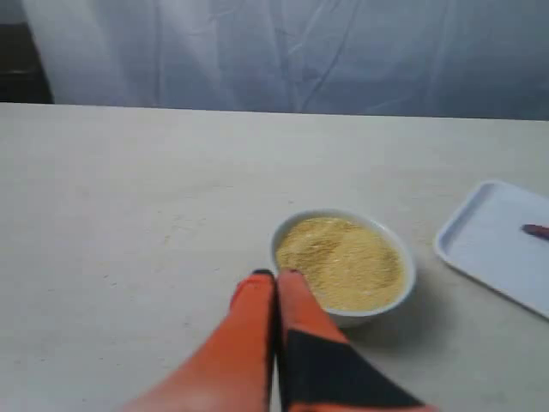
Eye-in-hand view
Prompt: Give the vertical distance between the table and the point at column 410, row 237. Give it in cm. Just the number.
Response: 0.0

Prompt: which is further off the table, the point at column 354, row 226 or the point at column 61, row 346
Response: point at column 354, row 226

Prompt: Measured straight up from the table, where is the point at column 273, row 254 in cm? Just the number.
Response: 5.3

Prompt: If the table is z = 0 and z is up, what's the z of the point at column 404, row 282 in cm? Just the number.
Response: 5.3

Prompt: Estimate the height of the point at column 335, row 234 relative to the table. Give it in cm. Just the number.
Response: 4.6

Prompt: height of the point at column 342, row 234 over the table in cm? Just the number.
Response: 4.7

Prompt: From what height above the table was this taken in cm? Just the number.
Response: 32.6

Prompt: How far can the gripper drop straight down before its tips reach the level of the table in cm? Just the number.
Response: 22.8

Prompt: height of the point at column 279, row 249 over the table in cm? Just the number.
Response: 4.9

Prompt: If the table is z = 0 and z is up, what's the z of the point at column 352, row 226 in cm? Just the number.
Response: 4.7

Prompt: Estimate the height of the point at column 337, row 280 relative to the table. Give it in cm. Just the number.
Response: 3.8

